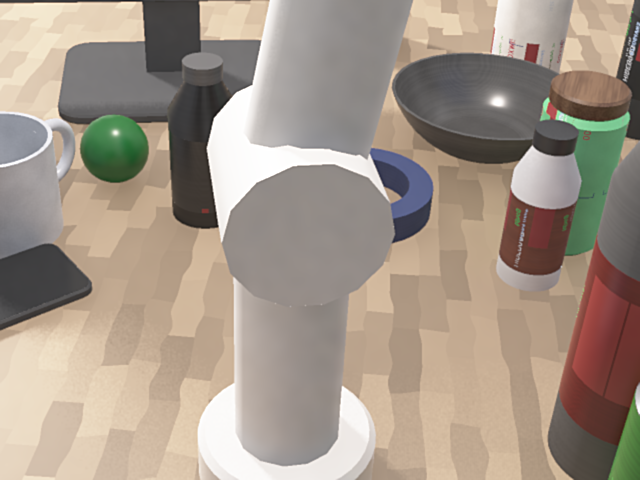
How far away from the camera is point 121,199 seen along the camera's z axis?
0.806 m

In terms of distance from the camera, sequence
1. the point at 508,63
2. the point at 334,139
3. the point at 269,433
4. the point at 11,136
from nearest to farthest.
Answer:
1. the point at 334,139
2. the point at 269,433
3. the point at 11,136
4. the point at 508,63

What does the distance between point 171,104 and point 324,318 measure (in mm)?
317

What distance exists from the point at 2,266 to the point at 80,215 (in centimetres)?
9.2

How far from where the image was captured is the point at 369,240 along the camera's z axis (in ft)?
1.433

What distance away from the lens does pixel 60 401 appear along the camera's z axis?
61.2cm

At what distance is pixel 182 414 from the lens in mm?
608

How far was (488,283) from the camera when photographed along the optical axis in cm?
73.3

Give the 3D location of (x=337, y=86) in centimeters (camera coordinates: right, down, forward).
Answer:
(0.7, -6.4, 40.4)

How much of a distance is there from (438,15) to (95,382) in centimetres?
70.8

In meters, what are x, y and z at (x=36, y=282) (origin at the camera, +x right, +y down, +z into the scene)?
(-0.202, 0.030, 0.697)

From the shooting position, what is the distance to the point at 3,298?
680mm

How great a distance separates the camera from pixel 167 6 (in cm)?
94.6

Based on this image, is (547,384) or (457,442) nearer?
(457,442)

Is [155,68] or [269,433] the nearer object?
[269,433]

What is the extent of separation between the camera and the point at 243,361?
50.3 cm

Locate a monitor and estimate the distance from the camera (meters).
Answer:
(148,74), 0.978 meters

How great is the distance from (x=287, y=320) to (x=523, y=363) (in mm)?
247
